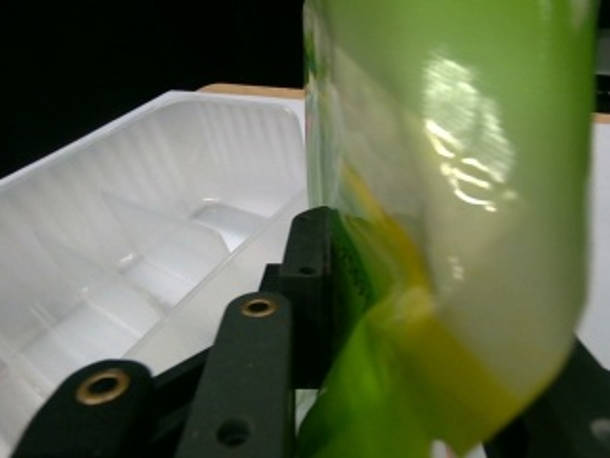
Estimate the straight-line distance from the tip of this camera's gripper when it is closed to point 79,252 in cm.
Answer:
24.5

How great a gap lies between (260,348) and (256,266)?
177 millimetres

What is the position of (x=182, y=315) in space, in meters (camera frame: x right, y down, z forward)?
(-0.060, 0.043, 0.209)

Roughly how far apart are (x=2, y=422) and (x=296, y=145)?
22.9cm

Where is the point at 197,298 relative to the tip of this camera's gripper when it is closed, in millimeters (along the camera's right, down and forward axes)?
(-70, 29, 101)

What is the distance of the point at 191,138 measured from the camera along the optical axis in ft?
1.087

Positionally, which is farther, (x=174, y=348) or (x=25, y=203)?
(x=25, y=203)

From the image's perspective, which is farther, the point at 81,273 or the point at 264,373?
the point at 81,273

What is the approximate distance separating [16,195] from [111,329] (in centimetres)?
9.8

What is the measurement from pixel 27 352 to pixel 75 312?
1.36 inches

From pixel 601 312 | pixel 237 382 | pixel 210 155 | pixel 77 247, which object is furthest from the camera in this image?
pixel 210 155

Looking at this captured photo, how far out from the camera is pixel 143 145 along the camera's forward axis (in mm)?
312

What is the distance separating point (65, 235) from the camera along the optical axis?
0.280 m

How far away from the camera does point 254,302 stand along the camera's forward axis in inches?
2.94

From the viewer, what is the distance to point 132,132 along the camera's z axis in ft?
0.999

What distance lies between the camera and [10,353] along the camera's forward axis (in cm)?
27.0

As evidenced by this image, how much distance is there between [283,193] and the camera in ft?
1.027

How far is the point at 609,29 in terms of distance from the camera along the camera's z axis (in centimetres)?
120.3

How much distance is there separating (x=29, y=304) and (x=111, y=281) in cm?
5.1

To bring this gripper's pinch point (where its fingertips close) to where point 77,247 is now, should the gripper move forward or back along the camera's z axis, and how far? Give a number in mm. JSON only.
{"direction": "forward", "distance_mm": 176}

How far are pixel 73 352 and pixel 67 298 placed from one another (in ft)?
0.143

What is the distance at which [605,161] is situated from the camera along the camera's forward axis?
306mm

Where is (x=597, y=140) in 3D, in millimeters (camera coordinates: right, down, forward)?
(246, -75, 330)

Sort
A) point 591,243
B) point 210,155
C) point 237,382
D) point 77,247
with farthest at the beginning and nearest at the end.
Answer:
1. point 210,155
2. point 77,247
3. point 591,243
4. point 237,382

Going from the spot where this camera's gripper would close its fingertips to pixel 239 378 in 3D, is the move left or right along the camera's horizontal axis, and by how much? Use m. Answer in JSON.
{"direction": "left", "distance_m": 0.025}

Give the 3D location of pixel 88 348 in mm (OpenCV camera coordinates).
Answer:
(-133, 74, 264)

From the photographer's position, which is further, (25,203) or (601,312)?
(25,203)
